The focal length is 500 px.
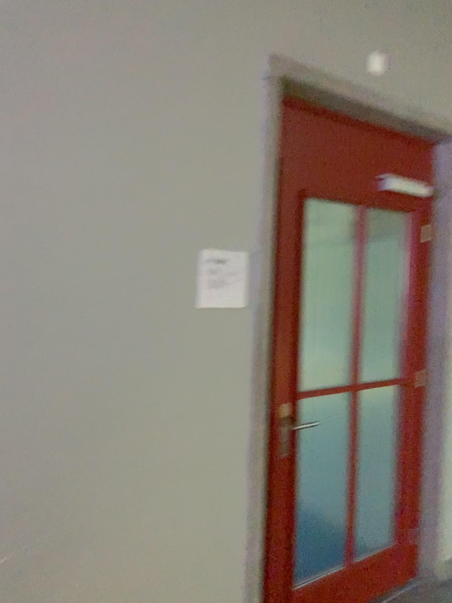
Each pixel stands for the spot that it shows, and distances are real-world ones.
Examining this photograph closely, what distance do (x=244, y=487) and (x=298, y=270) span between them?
0.90m

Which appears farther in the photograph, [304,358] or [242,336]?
[304,358]

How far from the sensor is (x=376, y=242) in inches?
117

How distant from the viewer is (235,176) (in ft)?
6.08

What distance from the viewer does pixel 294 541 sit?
86.0 inches

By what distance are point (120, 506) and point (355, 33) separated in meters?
2.15

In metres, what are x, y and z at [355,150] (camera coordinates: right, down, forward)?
(0.61, -0.68, 2.35)

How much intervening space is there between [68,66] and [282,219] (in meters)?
0.98

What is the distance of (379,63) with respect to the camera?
230 cm

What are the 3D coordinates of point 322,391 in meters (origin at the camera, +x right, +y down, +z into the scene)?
(0.44, 0.44, 2.28)

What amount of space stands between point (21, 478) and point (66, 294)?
1.79ft

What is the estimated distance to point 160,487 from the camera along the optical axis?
172 cm

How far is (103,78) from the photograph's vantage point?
154 cm

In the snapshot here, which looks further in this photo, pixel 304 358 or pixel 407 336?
pixel 407 336

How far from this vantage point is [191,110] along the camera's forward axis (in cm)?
173

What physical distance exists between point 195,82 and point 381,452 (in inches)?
88.2

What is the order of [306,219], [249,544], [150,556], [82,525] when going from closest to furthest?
1. [82,525]
2. [150,556]
3. [249,544]
4. [306,219]

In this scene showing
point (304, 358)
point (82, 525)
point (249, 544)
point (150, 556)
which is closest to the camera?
point (82, 525)

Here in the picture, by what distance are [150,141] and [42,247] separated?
503 millimetres

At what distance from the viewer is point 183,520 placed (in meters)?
1.77

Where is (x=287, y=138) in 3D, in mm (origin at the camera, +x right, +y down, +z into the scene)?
(259, -648, 2080)

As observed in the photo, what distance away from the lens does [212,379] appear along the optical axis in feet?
5.99
